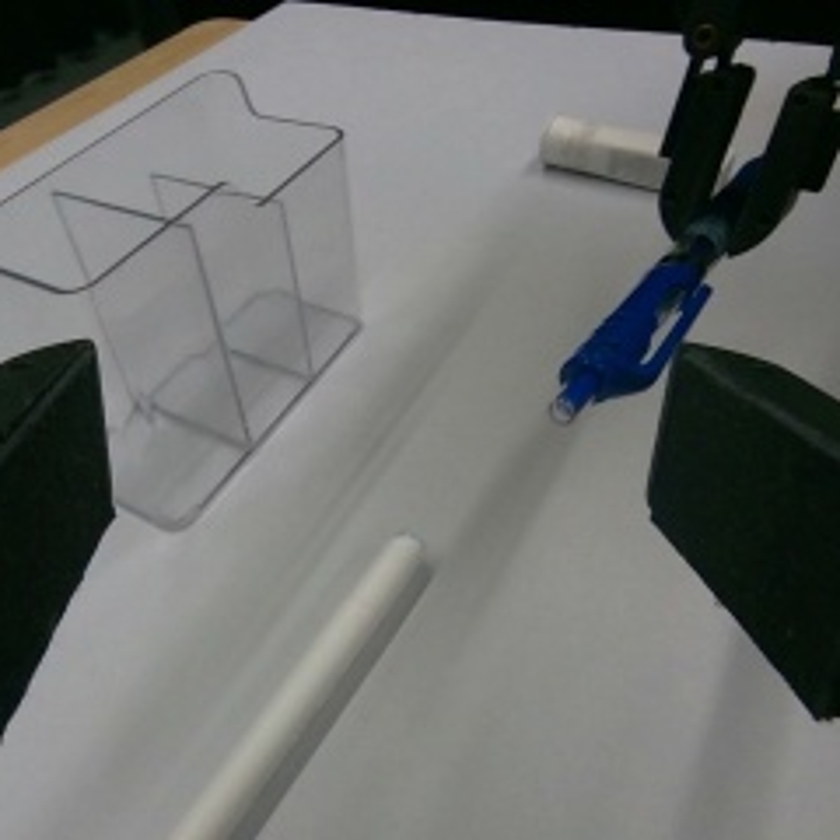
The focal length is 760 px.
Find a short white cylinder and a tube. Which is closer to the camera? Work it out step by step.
Short white cylinder: at (603, 148), depth ≈ 37.3 cm
Tube: at (323, 684), depth ≈ 21.1 cm
Comparison: 21.1 < 37.3
Answer: tube
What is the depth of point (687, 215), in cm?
19.3
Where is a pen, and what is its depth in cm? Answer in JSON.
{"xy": [635, 334], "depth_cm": 15.7}
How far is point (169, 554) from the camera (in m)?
0.257
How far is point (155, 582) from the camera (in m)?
0.251
